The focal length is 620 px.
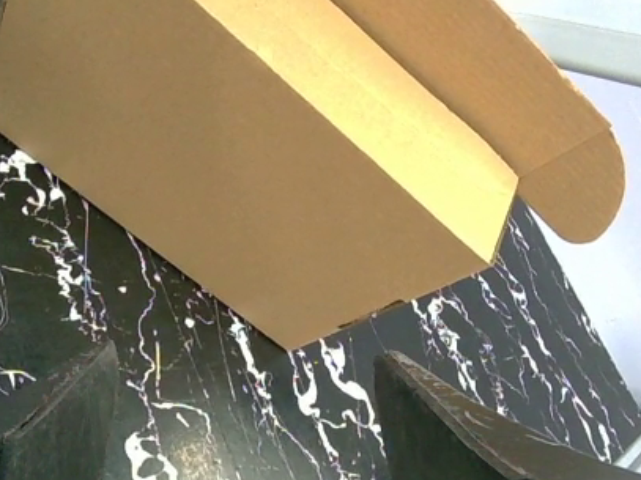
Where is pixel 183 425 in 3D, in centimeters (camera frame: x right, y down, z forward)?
(-8.2, 11.2, 35.7)

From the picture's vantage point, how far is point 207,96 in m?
0.294

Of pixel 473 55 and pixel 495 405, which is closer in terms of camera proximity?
pixel 473 55

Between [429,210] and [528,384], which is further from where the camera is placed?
[528,384]

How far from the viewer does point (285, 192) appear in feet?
1.051

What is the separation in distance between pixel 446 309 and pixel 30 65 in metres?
0.400

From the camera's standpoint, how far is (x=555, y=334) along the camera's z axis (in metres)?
0.669

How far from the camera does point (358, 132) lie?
284 mm

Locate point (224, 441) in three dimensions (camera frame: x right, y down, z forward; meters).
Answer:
(-0.059, 0.125, 0.369)

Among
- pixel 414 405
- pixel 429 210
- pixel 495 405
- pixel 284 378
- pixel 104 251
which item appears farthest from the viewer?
pixel 495 405

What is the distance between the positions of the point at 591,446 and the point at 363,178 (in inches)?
18.44

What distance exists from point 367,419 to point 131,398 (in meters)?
0.185

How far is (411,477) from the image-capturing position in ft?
0.388

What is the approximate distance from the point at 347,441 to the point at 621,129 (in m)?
0.524

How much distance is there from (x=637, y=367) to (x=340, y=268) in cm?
58.3

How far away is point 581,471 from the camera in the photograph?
7.8 centimetres

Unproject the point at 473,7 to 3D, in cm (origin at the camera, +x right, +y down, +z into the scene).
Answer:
(6.5, -10.1, 28.0)

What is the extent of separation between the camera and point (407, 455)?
0.121m

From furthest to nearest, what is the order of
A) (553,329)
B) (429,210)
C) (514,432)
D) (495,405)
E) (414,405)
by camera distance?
(553,329), (495,405), (429,210), (414,405), (514,432)

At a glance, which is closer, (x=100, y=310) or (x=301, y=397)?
(x=100, y=310)

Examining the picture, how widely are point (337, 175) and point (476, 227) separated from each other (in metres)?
0.070

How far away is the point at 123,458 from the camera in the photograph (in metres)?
0.325

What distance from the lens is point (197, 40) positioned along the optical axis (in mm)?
273
